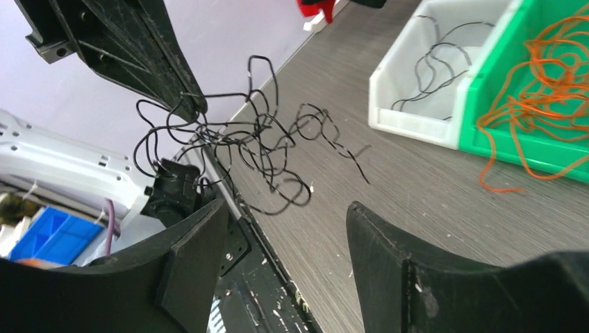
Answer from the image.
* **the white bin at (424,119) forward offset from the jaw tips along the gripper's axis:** 18.4 cm
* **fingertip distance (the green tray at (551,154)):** 25.6 cm
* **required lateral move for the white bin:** right
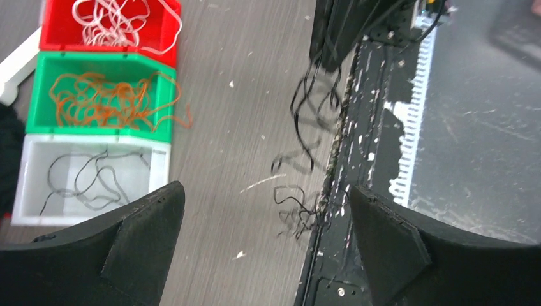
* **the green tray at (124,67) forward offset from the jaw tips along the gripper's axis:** 28.4 cm
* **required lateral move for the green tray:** left
